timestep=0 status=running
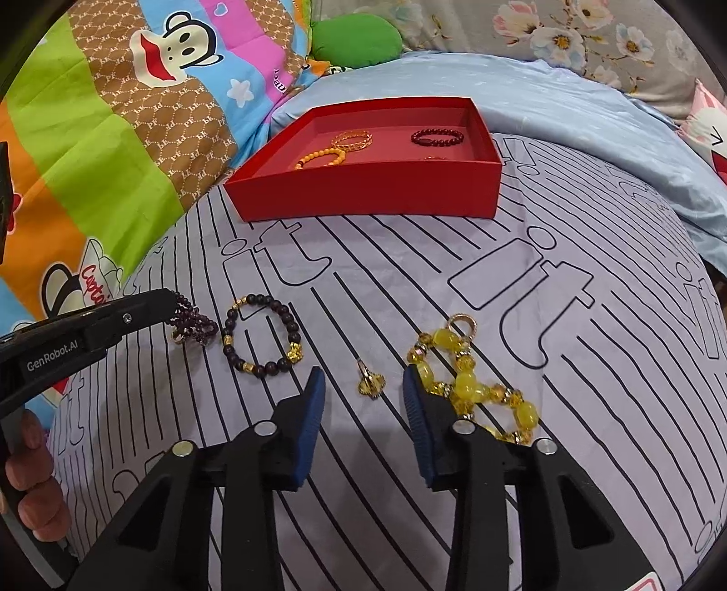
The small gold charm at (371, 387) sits 5.6 inches from the camera.
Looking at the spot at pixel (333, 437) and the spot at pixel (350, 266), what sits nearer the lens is the spot at pixel (333, 437).
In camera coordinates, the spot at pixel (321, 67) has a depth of 24.4 inches.
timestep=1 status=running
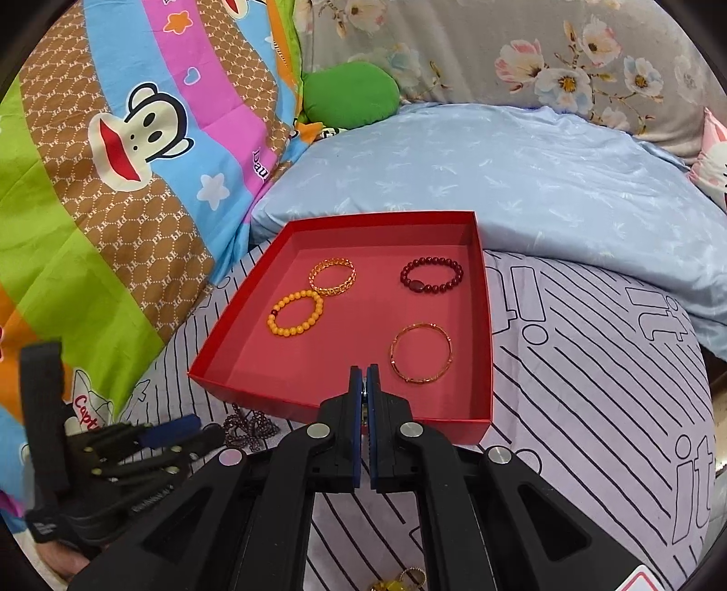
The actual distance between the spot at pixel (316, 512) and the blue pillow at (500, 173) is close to 19.4 inches.
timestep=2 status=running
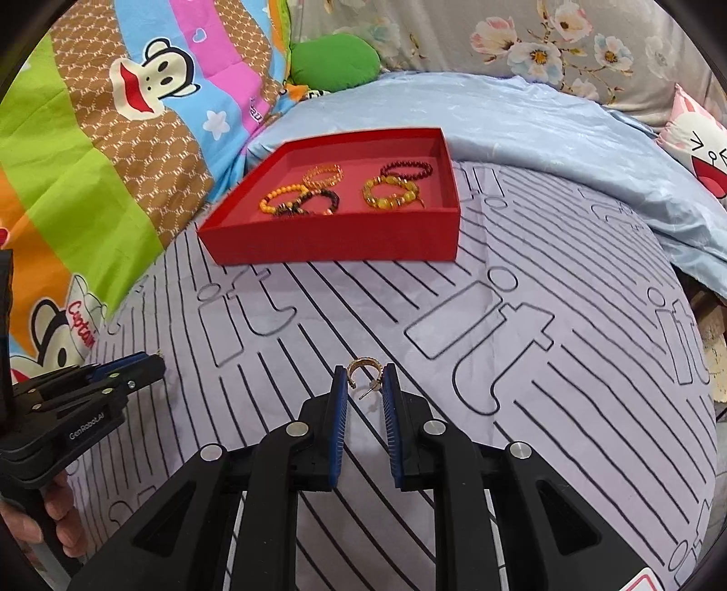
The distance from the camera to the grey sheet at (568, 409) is 5.1 inches.
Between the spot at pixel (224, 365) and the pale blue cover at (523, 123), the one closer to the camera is the spot at pixel (224, 365).
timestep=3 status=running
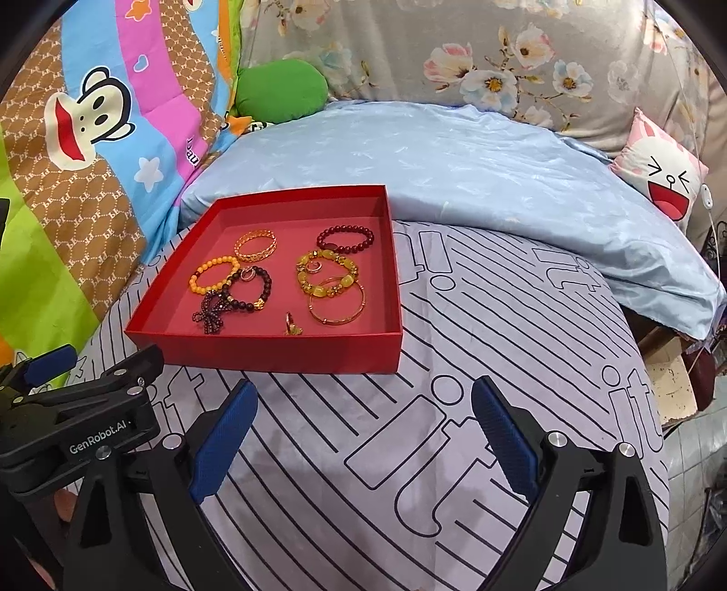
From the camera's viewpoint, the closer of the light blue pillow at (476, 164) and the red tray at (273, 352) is the red tray.
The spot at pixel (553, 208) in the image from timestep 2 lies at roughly 10.0 inches from the camera.
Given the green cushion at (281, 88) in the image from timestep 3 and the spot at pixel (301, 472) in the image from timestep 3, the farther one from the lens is the green cushion at (281, 88) in the image from timestep 3.
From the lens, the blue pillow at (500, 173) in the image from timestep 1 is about 15.0 inches away.
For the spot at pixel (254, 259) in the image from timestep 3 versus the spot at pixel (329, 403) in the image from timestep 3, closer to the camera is the spot at pixel (329, 403) in the image from timestep 3.
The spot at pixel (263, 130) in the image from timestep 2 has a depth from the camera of 19.4 inches.
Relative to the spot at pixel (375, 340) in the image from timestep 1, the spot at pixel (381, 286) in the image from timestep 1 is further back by 1.9 inches.
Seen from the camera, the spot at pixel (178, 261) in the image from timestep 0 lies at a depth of 9.9 inches.
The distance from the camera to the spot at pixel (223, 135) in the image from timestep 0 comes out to 13.9 inches.
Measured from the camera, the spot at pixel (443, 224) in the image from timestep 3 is 13.9 inches away.
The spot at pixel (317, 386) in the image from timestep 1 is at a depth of 9.2 inches.
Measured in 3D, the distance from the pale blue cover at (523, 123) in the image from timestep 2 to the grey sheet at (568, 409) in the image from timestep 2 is 19.5 inches.
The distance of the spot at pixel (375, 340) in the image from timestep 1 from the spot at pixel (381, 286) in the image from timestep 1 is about 2.9 inches.
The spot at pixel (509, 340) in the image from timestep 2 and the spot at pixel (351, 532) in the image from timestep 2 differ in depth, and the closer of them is the spot at pixel (351, 532) in the image from timestep 2.
